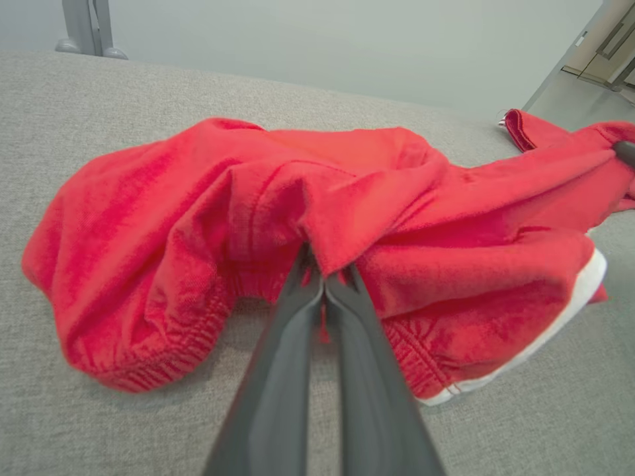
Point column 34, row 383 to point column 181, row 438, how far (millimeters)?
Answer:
57 mm
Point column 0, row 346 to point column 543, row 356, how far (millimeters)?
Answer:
267 mm
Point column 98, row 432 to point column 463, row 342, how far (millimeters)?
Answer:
136 mm
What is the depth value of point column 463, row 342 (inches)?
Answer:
4.9 in
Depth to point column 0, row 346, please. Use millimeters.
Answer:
113 mm
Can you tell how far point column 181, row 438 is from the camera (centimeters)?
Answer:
11.7 cm
